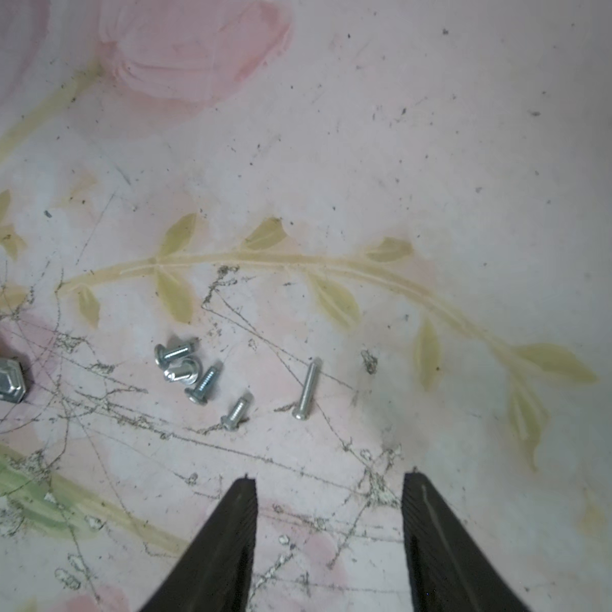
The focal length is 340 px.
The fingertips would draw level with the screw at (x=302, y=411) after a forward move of 5.1 centimetres.
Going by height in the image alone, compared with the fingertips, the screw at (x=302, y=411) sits higher.
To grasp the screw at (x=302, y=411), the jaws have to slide left.
